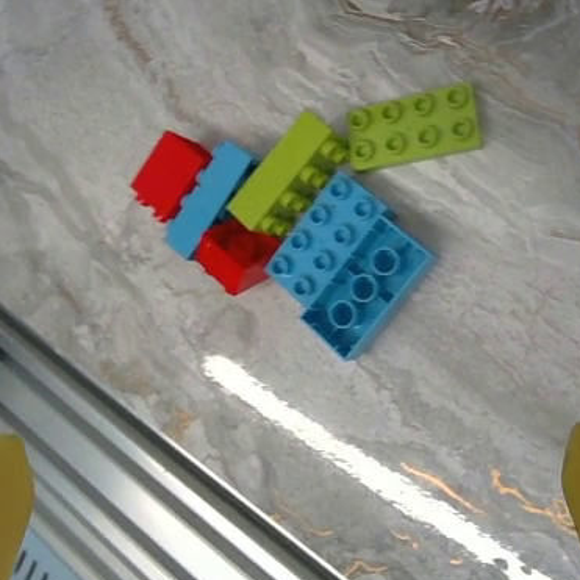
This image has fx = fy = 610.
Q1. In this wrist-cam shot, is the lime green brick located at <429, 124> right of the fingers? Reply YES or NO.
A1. YES.

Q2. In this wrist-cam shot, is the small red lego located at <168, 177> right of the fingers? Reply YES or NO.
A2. NO.

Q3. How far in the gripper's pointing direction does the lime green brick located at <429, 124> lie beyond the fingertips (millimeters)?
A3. Measured along the approach axis, the fingertips are short of the lime green brick located at <429, 124> by 217 mm.

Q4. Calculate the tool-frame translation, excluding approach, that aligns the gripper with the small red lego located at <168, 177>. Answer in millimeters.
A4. To center the small red lego located at <168, 177> on the tool axis, the gripper moves 66 mm left and 45 mm down.

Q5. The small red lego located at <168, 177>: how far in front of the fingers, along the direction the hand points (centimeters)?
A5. The remaining forward travel before the fingers are even with the small red lego located at <168, 177> is 23.9 cm.

